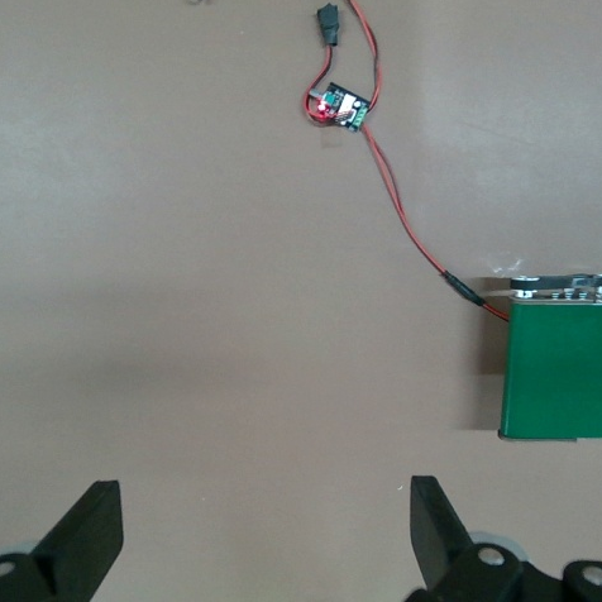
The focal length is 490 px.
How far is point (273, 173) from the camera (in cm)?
54.7
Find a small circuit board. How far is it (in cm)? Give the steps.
Location: (342, 108)
Edges: (316, 95), (363, 118)
Size in pixels = √((363 - 316)² + (118 - 95)²) = 52 px
Physical size ≈ 5.5 cm
Depth = focal length · physical size / size in pixels = 490 · 5.5 / 52 = 51.8 cm
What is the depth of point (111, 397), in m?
0.598
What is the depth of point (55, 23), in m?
0.518
